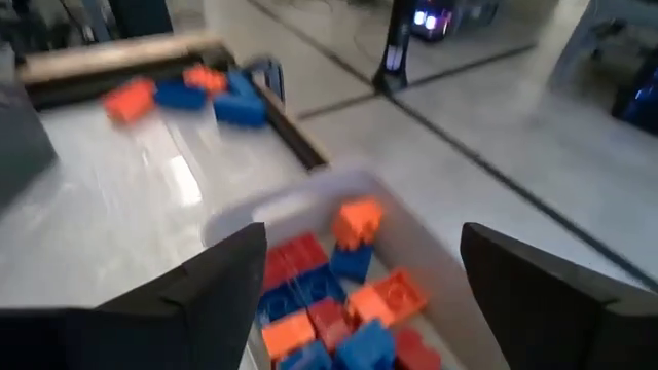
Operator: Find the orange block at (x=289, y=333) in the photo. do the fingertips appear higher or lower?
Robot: higher
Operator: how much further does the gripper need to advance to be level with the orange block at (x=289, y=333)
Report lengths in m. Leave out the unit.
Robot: 0.075
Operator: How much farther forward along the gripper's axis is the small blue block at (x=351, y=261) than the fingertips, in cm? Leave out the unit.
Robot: 13.6
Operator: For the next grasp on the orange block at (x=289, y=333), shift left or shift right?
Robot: left
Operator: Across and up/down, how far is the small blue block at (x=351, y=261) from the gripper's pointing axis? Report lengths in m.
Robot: right: 0.006, down: 0.097
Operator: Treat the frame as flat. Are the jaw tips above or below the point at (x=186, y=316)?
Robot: above
